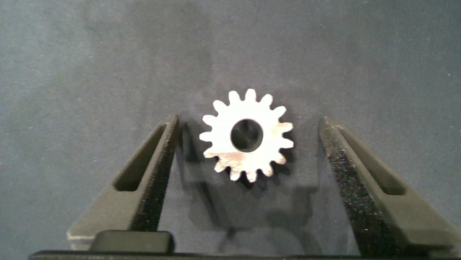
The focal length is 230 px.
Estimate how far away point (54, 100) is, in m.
0.129
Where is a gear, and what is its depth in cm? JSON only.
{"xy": [243, 161], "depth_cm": 10.7}
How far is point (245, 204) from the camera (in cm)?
13.2
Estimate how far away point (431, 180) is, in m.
0.133
